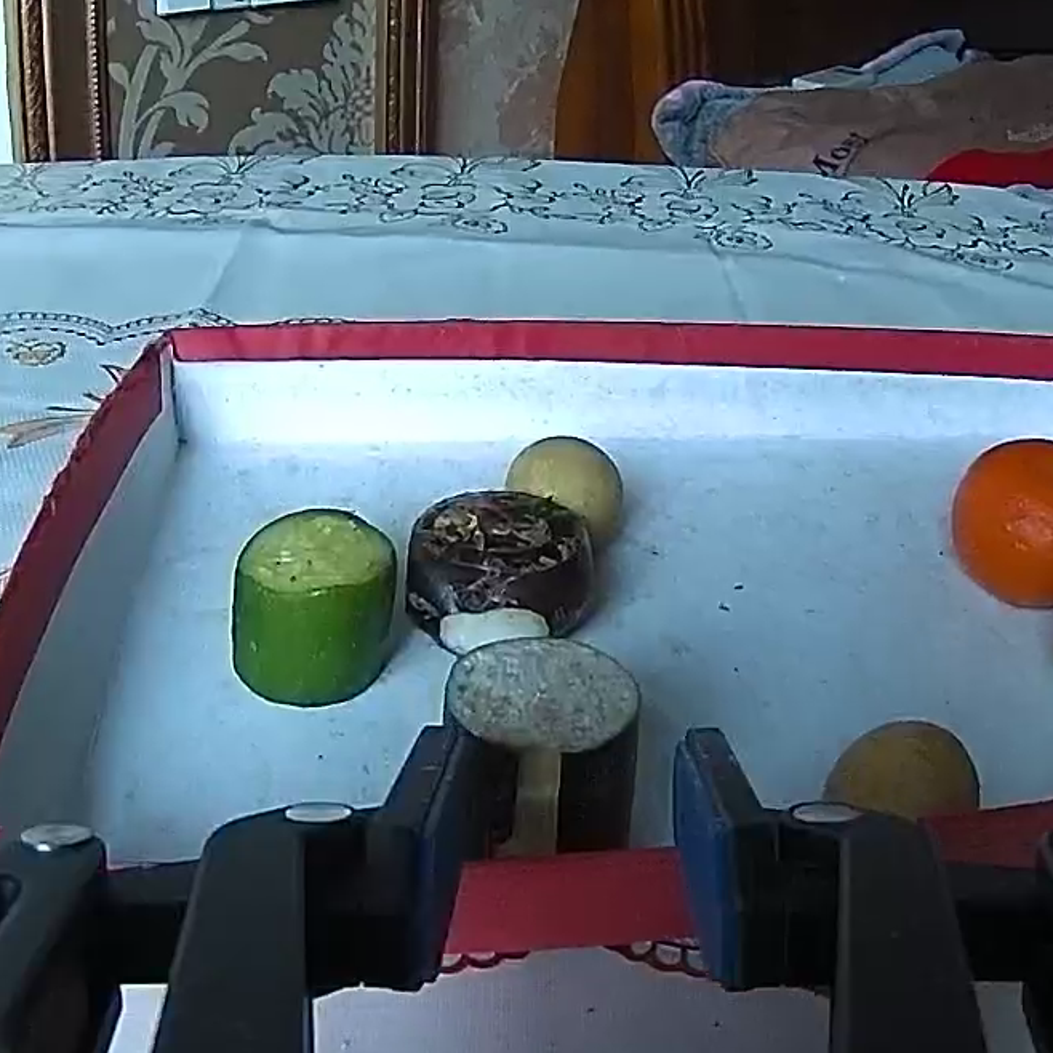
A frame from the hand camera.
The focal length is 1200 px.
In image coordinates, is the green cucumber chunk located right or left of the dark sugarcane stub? left
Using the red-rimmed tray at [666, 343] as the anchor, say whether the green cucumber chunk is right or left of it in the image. left
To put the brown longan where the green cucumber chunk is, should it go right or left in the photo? left
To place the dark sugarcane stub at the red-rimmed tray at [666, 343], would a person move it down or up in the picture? up
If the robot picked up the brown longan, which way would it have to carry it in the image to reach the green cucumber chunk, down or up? up
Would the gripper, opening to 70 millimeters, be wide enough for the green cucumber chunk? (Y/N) Y
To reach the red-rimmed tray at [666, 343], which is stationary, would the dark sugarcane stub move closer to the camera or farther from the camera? farther
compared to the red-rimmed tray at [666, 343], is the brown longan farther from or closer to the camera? closer
